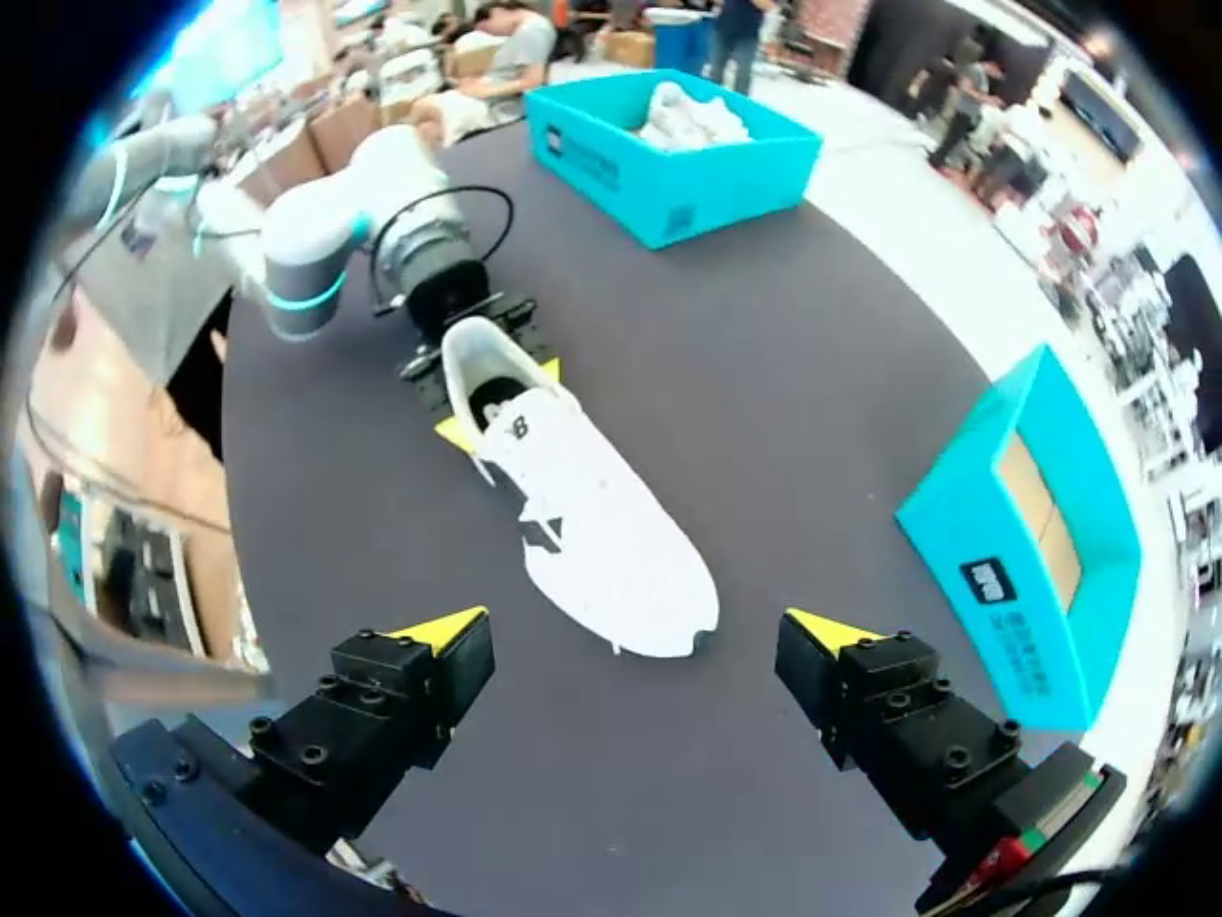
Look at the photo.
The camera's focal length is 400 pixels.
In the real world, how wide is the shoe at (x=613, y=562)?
Approximately 8.8 cm
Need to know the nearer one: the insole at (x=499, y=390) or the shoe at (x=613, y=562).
The shoe
